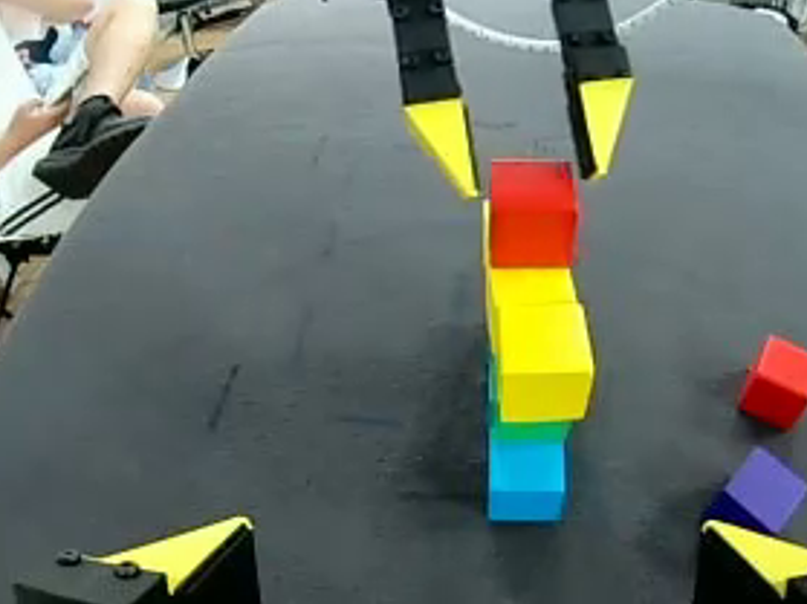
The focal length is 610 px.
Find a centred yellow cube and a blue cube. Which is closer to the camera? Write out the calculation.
Centred yellow cube: pixel (545, 351), depth: about 20.1 cm
Blue cube: pixel (524, 466), depth: about 23.4 cm
Depths: 20.1 < 23.4
Closer: centred yellow cube
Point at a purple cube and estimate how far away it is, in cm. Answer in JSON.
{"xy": [765, 495], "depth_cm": 22.4}
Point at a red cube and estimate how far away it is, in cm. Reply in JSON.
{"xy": [782, 382], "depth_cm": 26.3}
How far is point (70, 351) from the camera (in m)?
0.308
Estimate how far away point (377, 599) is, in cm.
22.6
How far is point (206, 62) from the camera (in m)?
0.569
